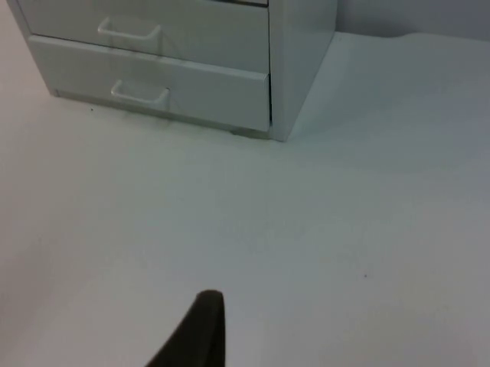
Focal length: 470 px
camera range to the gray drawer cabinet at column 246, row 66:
50.5 cm
